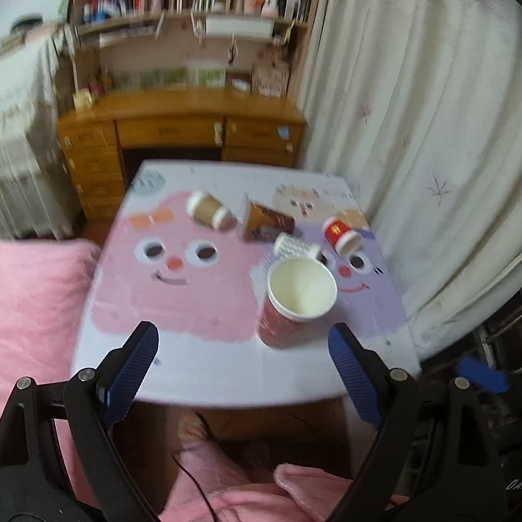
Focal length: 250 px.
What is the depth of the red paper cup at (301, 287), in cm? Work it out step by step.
Real size: about 11.7 cm
Edge pixels: (293, 332), (308, 258)
Size in pixels = sqrt((308 - 293)^2 + (332 - 258)^2) = 76 px
Distance = focal length * real size / size in pixels = 250 * 11.7 / 76 = 38.5 cm
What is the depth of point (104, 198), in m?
1.447
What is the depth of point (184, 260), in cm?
55.4
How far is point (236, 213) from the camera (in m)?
0.681
